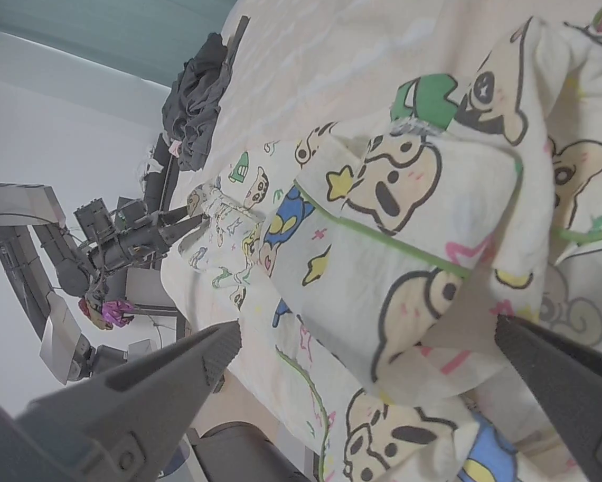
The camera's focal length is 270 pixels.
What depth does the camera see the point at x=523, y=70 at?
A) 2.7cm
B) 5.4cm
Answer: B
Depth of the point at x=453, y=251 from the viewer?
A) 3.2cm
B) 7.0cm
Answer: B
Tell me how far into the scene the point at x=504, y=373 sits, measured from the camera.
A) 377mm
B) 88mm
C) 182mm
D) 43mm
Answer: B
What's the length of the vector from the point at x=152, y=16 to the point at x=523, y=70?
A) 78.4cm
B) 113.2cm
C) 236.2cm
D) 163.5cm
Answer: C
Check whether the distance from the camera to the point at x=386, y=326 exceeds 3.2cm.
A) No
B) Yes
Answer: B
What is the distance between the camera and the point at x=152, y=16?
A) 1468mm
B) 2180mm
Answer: A
